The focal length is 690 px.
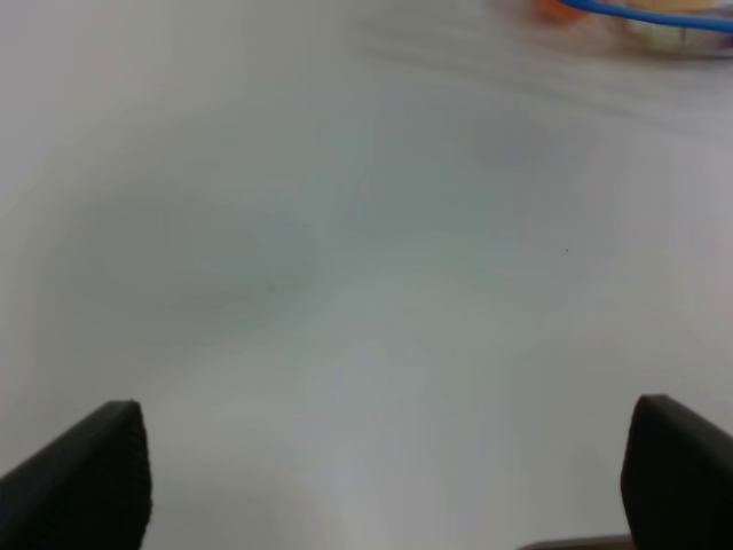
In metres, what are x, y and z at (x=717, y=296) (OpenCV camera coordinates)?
(0.189, 0.013, 0.377)

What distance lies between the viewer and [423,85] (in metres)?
0.485

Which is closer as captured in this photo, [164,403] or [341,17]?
[164,403]

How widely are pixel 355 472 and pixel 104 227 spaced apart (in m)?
0.210

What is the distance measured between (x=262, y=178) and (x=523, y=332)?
0.608 feet

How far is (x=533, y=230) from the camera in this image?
15.98 inches

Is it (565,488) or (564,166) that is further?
(564,166)

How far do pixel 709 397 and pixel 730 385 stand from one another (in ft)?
0.043

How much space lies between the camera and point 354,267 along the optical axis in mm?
392

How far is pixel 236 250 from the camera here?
0.400 m

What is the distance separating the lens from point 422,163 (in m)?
0.440

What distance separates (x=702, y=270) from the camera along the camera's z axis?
388mm

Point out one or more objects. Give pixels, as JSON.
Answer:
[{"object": "bag", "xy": [641, 17]}]

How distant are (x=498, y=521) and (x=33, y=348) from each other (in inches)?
9.72

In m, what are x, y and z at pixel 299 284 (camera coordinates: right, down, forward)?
(-0.036, 0.008, 0.386)

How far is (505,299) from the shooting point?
37.8 cm

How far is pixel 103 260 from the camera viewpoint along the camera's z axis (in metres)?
0.397
